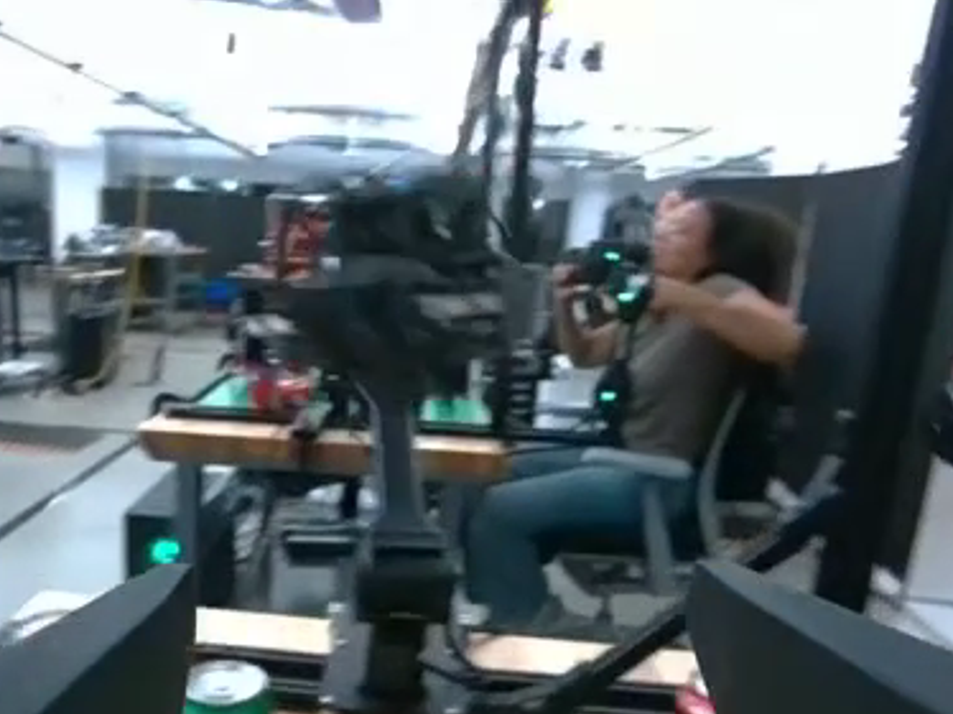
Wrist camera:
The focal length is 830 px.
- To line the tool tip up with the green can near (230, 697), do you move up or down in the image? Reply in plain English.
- Down, as the camera sees it.
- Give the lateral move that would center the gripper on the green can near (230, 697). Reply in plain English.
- 4.1 inches left or so.
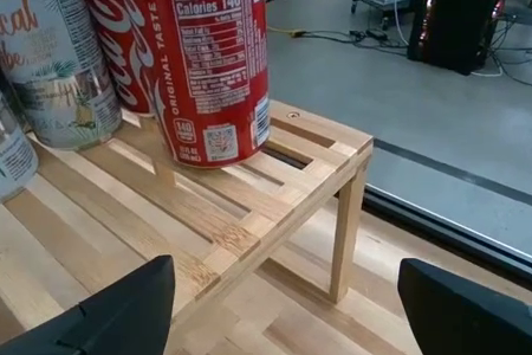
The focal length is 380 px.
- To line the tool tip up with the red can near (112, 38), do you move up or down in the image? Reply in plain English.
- Up, as the camera sees it.
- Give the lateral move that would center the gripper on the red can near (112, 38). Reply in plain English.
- 3.9 inches left or so.
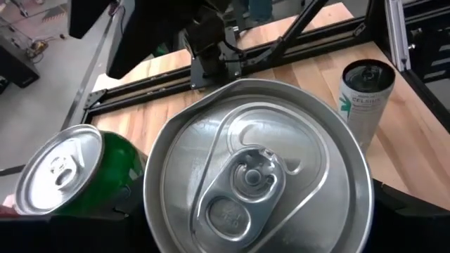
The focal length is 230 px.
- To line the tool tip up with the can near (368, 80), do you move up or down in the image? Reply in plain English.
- Up, as the camera sees it.
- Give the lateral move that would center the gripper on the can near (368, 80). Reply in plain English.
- 6.1 inches right or so.
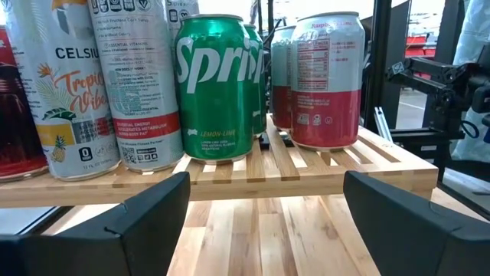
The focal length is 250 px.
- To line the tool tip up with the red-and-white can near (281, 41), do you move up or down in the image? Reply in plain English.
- Up, as the camera sees it.
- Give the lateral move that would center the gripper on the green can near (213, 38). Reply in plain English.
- 1.4 inches left or so.
